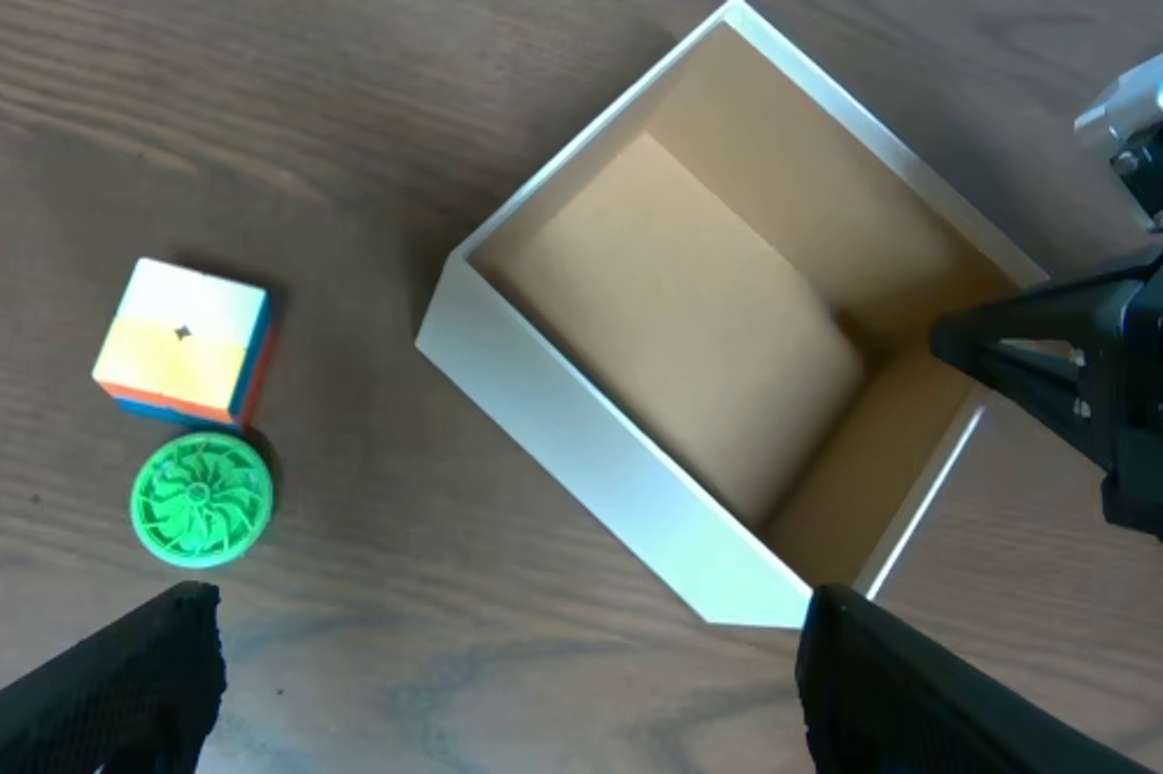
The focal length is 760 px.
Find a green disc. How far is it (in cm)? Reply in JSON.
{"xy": [201, 490], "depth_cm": 28.9}
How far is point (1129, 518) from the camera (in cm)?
23.2
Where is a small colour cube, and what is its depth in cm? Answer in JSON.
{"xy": [180, 357], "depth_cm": 27.8}
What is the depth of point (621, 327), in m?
0.379
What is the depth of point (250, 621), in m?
0.303
